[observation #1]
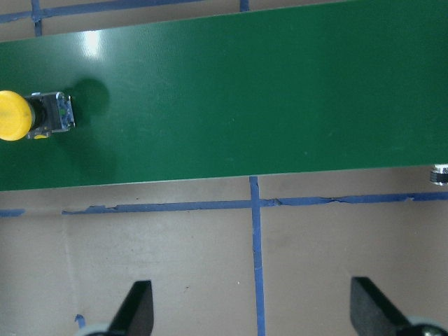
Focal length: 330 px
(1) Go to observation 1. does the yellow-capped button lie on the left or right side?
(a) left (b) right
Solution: (a) left
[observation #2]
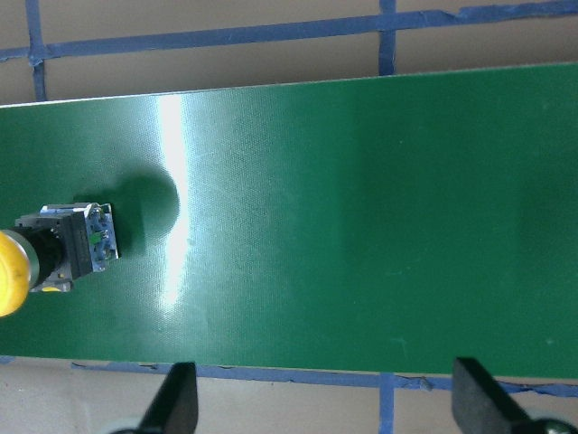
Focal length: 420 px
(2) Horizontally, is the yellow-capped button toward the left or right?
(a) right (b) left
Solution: (b) left
